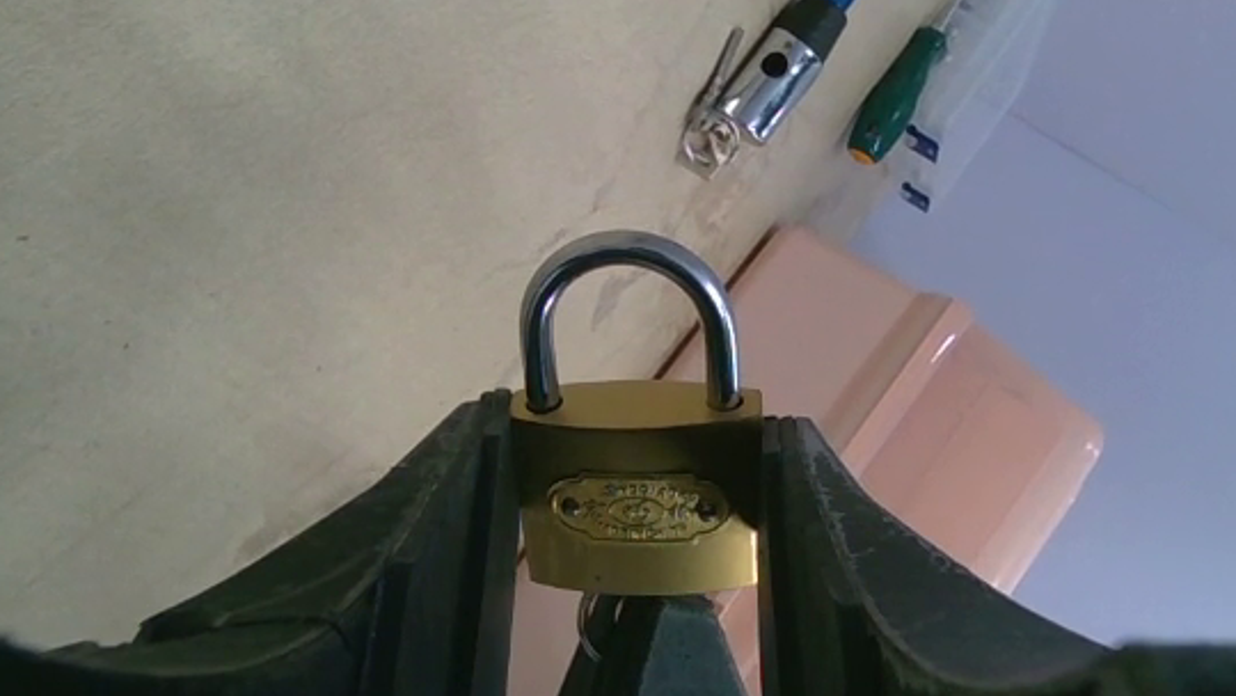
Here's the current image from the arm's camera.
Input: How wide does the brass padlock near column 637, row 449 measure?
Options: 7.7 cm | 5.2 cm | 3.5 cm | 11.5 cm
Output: 3.5 cm
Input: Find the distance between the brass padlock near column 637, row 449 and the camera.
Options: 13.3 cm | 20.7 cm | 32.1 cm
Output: 13.3 cm
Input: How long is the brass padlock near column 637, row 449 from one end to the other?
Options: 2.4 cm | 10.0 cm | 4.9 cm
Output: 4.9 cm
